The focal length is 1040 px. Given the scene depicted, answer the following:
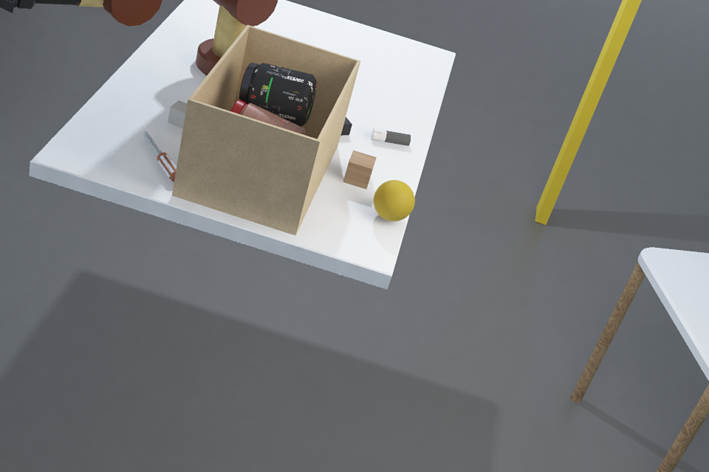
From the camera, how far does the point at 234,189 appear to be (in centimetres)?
156.2

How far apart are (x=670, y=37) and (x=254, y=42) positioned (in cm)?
351.1

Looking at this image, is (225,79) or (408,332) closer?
(225,79)

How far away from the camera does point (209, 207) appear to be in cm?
158.9

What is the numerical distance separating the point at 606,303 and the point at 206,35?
4.774ft

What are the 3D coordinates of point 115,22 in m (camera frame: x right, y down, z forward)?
(-0.827, -0.740, 3.595)

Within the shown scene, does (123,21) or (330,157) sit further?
(330,157)

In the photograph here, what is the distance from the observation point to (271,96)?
64.12 inches

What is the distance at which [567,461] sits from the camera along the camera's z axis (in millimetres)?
2379

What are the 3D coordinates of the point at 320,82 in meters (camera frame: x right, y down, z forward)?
(-0.057, -0.261, 1.767)

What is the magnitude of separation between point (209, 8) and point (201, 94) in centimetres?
67.0

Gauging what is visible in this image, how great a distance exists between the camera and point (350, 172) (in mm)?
1727

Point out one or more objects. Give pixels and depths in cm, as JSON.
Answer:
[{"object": "ball", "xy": [394, 200], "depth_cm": 163.5}]

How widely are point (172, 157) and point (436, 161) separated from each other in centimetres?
176.4

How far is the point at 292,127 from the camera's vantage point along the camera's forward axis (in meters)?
1.609

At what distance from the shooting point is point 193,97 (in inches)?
59.25

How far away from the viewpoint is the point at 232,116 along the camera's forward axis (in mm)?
1495

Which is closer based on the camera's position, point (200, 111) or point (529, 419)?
point (200, 111)
